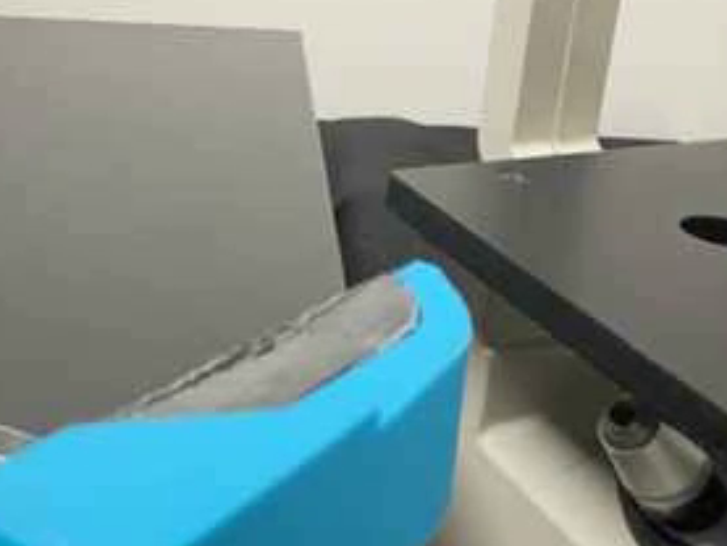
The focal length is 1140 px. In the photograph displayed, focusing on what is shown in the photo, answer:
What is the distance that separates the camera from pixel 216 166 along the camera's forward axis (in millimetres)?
427

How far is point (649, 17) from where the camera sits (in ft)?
3.58

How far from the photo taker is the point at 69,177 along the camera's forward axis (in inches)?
15.84

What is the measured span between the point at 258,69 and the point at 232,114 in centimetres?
7.9

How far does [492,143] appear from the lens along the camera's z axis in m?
0.43

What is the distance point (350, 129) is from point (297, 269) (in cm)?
77.5

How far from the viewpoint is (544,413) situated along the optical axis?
0.40 meters

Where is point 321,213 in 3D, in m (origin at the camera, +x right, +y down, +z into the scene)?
(-0.014, -0.020, 0.392)

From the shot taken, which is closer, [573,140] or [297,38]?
[573,140]

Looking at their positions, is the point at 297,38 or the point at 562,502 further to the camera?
the point at 297,38

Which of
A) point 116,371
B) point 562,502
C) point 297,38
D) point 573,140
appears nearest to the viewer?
point 116,371

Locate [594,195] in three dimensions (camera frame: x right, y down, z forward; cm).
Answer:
(7.2, -2.4, 36.0)

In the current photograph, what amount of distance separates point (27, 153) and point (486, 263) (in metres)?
0.19

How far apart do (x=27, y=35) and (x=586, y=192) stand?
348 mm

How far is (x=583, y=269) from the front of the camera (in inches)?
12.08

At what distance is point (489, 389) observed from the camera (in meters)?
0.39

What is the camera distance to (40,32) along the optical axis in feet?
1.95

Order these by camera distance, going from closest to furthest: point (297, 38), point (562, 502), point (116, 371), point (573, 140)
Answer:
point (116, 371) < point (562, 502) < point (573, 140) < point (297, 38)

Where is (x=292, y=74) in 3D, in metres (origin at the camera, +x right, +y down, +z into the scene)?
(-0.035, -0.098, 0.555)

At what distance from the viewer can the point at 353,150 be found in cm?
106.4

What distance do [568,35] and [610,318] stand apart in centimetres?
16.2
